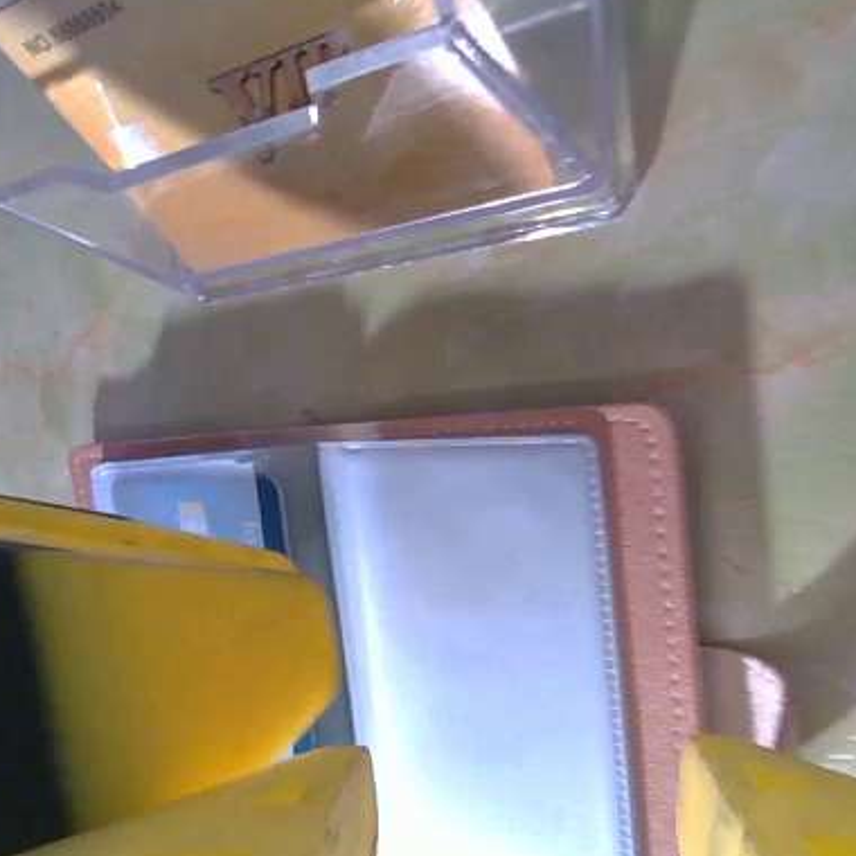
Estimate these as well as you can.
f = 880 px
How far is the orange-yellow card at pixel (190, 102) from me, looking through this camera (millimetres)? Leave out the unit. -> 146
I need to line up with the orange-yellow card at pixel (190, 102). How far sideways (millimetres)? Leave out the unit. Positive means right. -> -56
After going 200 millimeters forward, am I still short of the blue card at pixel (212, 507)? (yes/no) -> no
to reach the blue card at pixel (212, 507) do the jaws go right? (yes/no) -> no
